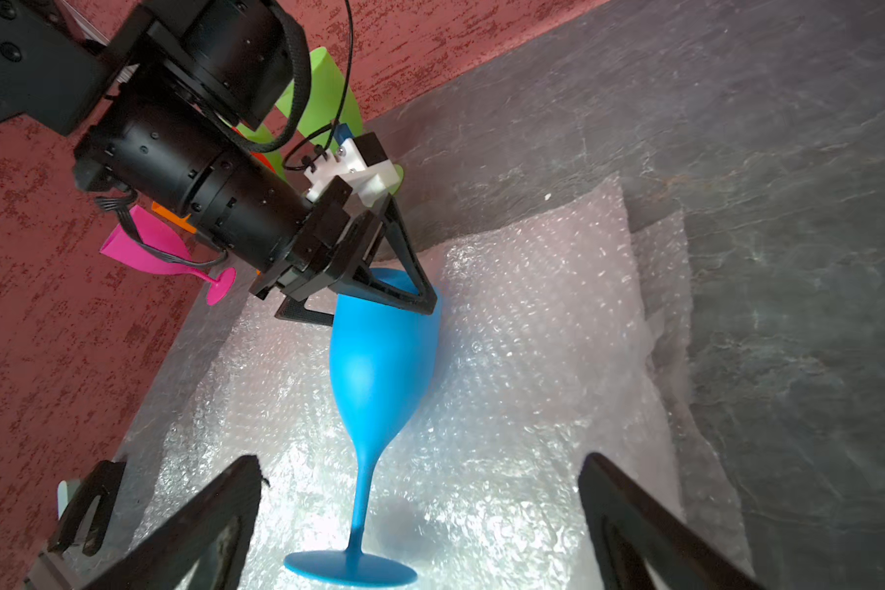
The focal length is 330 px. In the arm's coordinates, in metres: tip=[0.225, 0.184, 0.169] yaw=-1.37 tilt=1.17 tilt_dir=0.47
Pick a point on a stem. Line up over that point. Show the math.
Stem: at (364, 490)
Spot straight below the gripper: (543, 513)
Gap right in the picture ≈ -0.092 m
Gap up in the picture ≈ 0.011 m
Picture right, in the arm's axes = (cos(yaw), sin(yaw)) = (cos(-1.37), sin(-1.37)) = (0.199, -0.980)
Picture up, in the arm's axes = (-sin(yaw), cos(yaw)) = (0.980, 0.199)
Move = gap right × picture right + gap up × picture up = -0.092 × (0.199, -0.980) + 0.011 × (0.980, 0.199) = (-0.008, 0.092) m
New position = tip + move = (0.225, 0.184) + (-0.008, 0.092) = (0.217, 0.276) m
Length of the move = √((-0.008)² + 0.092²) = 0.092 m
Already lined up (within 0.02 m)? 0.092 ≥ 0.02, so no
